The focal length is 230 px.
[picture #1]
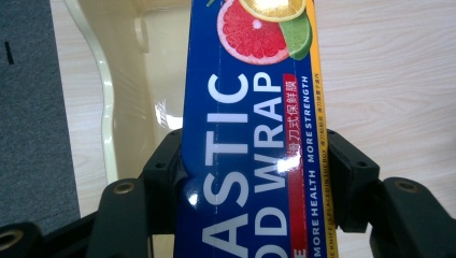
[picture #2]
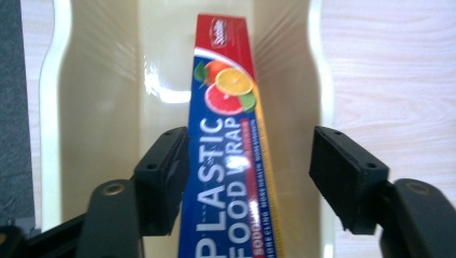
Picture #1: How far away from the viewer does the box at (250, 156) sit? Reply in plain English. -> I'd say 83 mm.
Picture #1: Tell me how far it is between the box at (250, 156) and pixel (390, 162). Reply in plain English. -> roughly 427 mm
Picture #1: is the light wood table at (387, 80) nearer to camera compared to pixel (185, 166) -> No.
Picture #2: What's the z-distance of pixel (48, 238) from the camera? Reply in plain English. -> I'd say 61 mm.
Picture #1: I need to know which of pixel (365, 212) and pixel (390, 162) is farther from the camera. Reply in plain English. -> My answer is pixel (390, 162).
